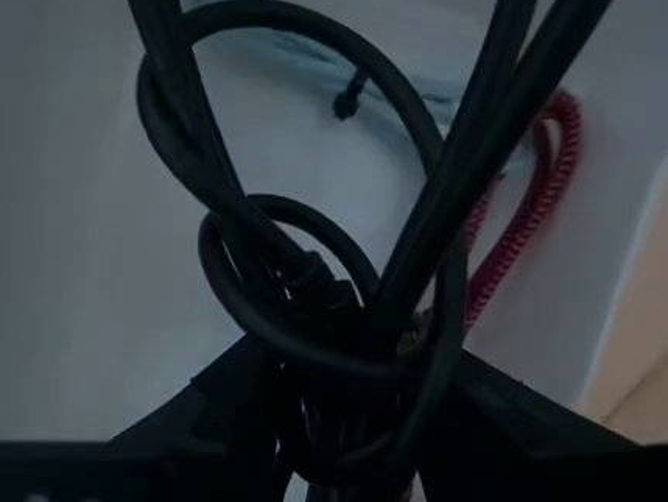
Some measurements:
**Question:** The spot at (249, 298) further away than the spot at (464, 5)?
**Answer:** Nope

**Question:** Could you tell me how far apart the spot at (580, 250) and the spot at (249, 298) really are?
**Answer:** 13.5 cm

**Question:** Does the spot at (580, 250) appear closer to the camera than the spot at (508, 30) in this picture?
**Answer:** Nope

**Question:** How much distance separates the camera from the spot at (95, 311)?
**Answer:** 15.1 cm

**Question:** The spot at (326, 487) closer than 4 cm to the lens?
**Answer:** Nope

